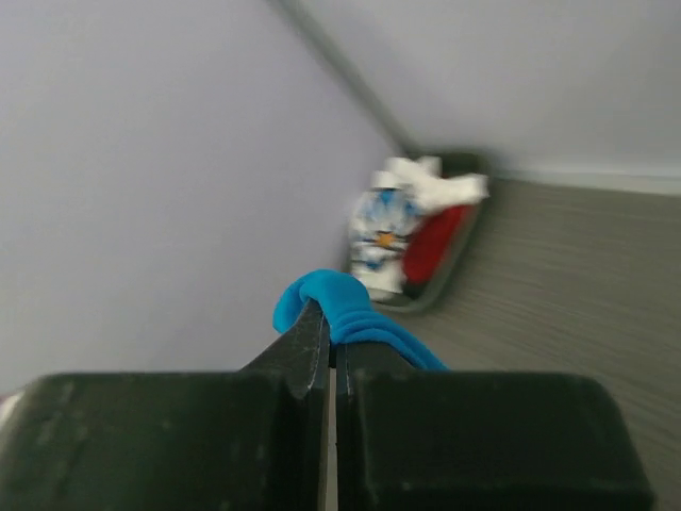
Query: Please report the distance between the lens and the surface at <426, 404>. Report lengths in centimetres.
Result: 3.3 cm
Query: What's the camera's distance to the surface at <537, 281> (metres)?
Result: 0.671 m
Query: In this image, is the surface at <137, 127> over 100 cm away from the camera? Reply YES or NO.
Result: NO
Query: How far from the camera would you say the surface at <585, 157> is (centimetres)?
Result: 66.6 cm
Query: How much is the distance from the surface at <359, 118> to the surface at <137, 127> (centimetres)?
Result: 40.2 cm
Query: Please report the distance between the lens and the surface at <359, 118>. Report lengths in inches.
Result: 32.2 in
